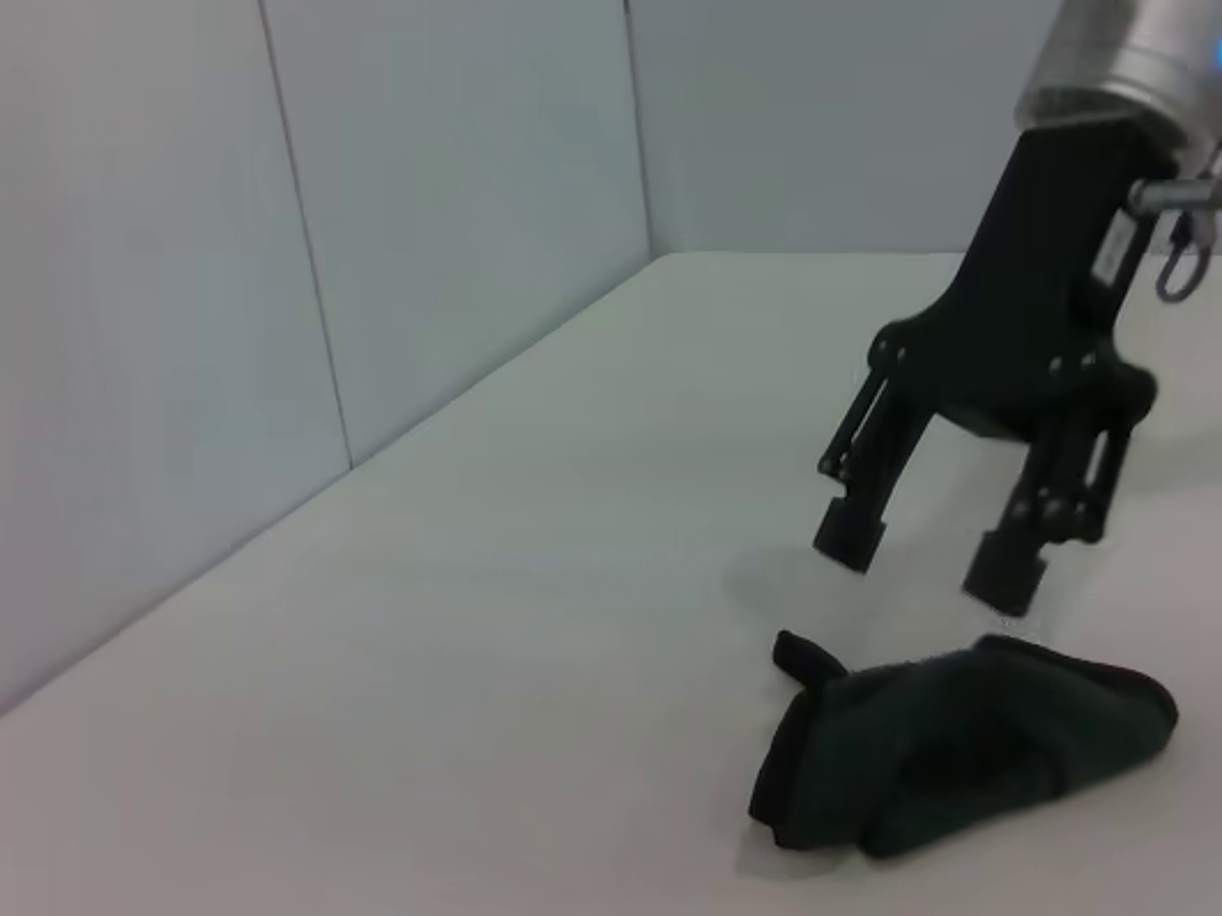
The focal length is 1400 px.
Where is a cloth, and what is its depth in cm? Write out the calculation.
Location: (891, 756)
Endpoints: (775, 745), (1163, 749)
Apparent size = √((1163 - 775)² + (749 - 745)²) = 388 px
Actual size ≈ 12.5 cm
Distance from the camera = focal length × actual size / apparent size = 1400 × 12.5 / 388 = 45.1 cm
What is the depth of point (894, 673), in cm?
44.0
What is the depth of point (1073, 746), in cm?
43.2
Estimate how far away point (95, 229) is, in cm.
56.9
